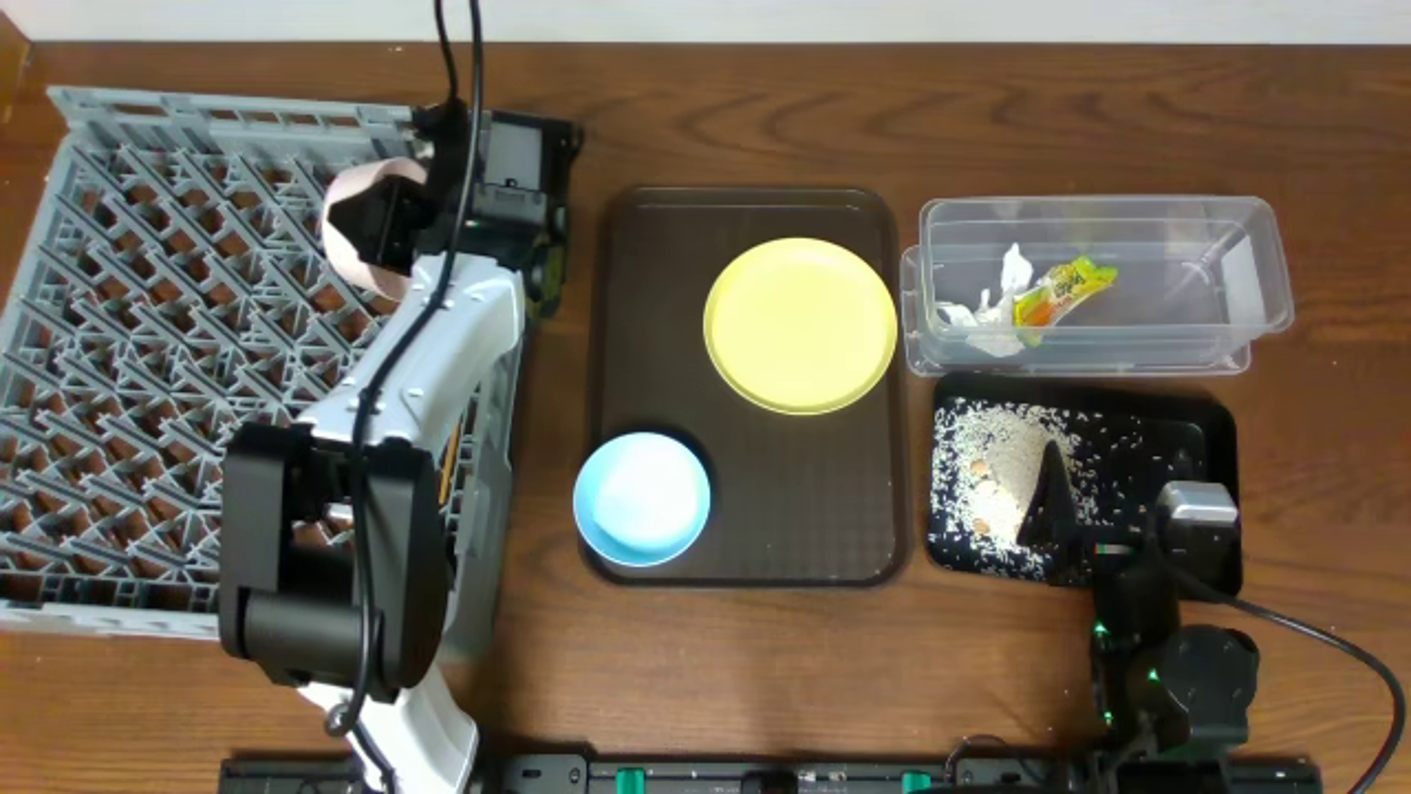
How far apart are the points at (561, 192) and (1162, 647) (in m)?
0.486
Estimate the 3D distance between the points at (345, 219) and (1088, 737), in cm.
67.6
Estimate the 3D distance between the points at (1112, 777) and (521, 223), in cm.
52.8
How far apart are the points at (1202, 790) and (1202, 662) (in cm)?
9.8
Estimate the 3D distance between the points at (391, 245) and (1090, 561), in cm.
53.6
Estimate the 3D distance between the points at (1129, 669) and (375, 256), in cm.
57.6
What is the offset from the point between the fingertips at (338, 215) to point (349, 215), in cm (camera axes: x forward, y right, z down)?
-1.0, 1.2, 0.2
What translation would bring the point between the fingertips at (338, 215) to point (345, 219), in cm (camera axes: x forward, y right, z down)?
-1.3, 1.0, 0.6
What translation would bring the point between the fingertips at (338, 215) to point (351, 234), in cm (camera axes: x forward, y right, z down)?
-2.2, 1.8, 1.9
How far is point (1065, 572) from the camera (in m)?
0.707
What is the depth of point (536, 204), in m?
0.678
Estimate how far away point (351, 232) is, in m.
0.780
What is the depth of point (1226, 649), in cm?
59.8
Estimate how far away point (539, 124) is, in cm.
66.6
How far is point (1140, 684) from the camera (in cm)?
61.5
